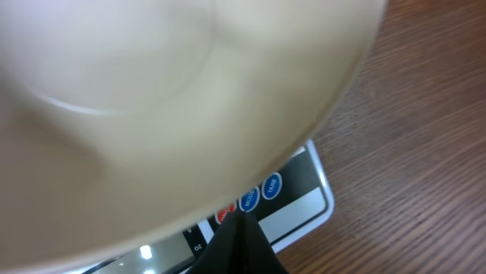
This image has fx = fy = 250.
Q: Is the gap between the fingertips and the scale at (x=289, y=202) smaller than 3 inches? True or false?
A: True.
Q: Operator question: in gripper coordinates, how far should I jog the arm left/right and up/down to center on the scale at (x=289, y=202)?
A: 1.1 inches right; 0.9 inches down.
